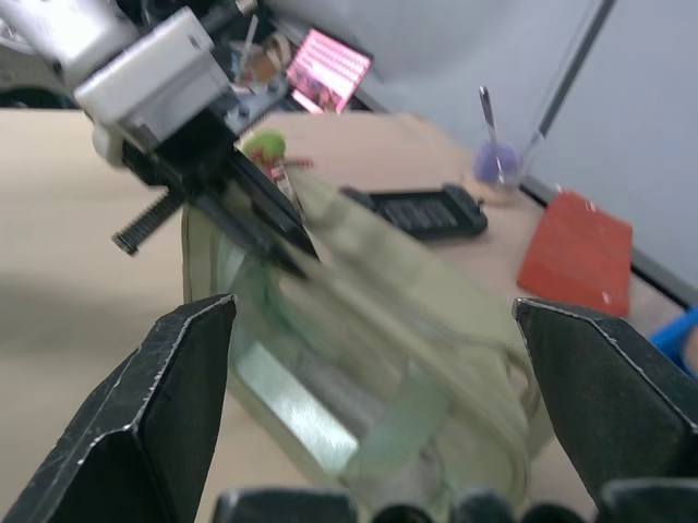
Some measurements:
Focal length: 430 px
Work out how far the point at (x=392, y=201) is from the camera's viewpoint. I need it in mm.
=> 553mm
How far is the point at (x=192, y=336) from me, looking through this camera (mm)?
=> 74mm
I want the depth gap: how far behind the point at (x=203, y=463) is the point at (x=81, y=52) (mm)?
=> 103mm
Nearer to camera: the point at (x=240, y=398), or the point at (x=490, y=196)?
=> The point at (x=240, y=398)
